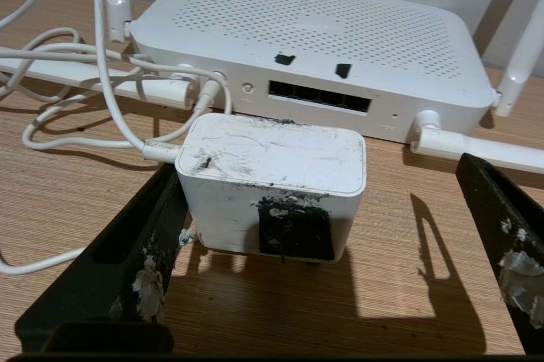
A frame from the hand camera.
Moving at the same steady speed straight from the camera, which could the gripper reach first, the router or the white adapter?
Answer: the white adapter
A gripper starting at the camera moves straight at a fixed speed. Which of the white adapter or the router takes more time to reach?
Answer: the router
